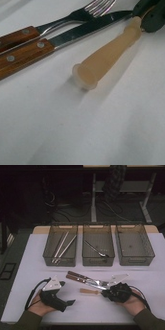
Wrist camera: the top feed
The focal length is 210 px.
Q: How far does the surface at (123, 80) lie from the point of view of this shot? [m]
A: Approximately 0.170 m.
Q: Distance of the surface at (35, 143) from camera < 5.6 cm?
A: No.
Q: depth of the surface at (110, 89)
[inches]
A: The depth is 6.4 in.
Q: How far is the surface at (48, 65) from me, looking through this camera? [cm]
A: 16.9 cm or so.
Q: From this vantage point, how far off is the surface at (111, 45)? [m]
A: It's 0.174 m away.
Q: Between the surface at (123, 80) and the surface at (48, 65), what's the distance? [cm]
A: The distance is about 6.1 cm.
